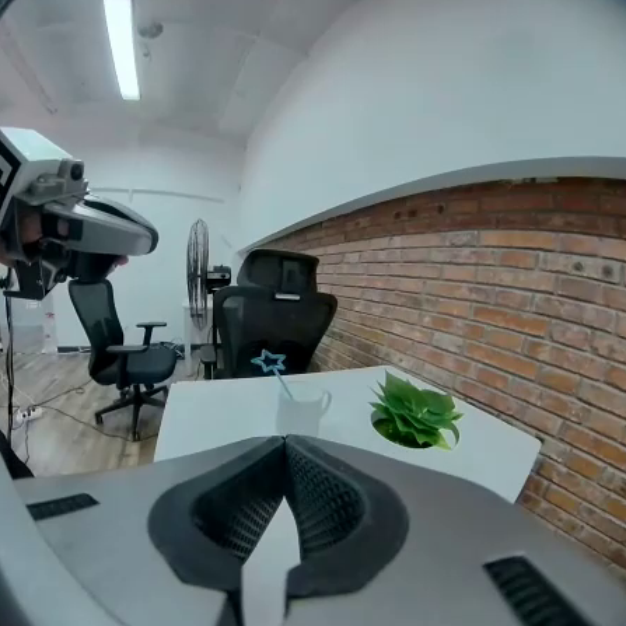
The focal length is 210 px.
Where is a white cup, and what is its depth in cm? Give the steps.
Position in the image: (300, 413)
Edges: (278, 407), (326, 411)
Size in the image = √((326 − 278)² + (411 − 407)²) = 48 px
Physical size ≈ 9.2 cm
Depth = focal length × physical size ÷ size in the image = 210 × 9.2 ÷ 48 = 40.2 cm
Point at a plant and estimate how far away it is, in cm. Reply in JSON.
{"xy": [412, 416], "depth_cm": 25.1}
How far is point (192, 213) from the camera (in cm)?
236.4
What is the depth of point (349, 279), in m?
1.04
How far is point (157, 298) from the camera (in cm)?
242.0
